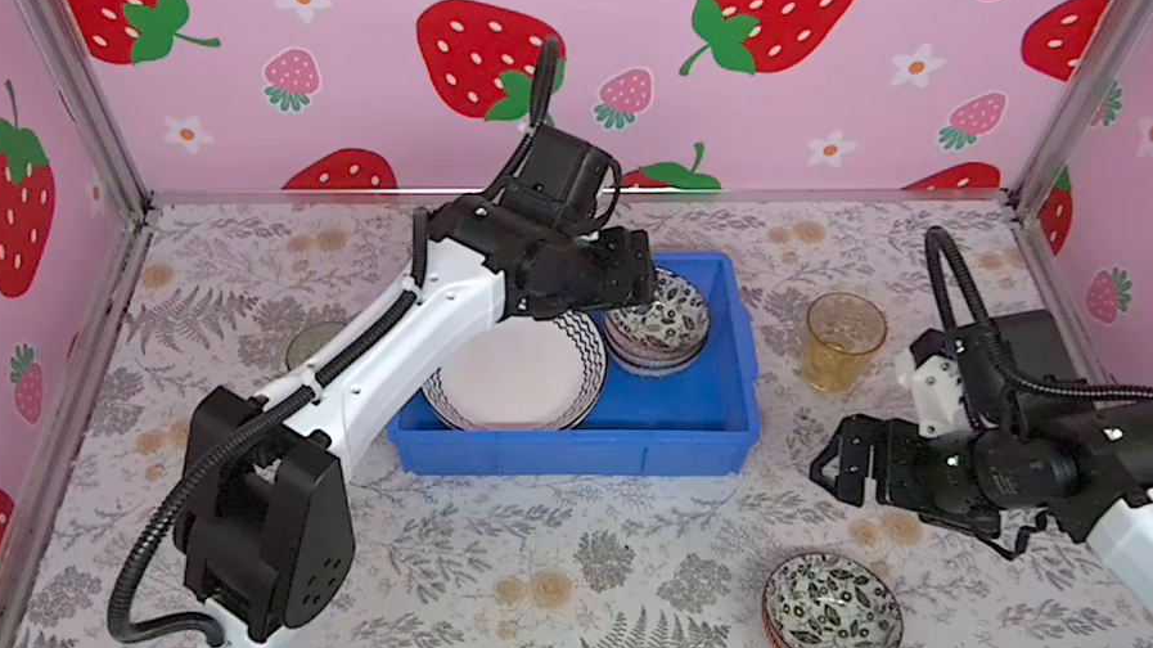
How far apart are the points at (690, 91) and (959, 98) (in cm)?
34.1
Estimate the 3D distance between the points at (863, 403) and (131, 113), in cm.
94.3
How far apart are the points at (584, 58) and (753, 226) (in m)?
0.312
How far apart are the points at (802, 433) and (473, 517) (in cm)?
36.7
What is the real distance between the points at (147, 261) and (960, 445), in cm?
95.3
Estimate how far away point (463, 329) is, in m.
0.622
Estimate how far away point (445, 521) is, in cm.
95.3
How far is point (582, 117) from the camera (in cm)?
119.5
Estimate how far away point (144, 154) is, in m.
1.223
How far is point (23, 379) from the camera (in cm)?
102.2
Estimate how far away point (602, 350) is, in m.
1.020
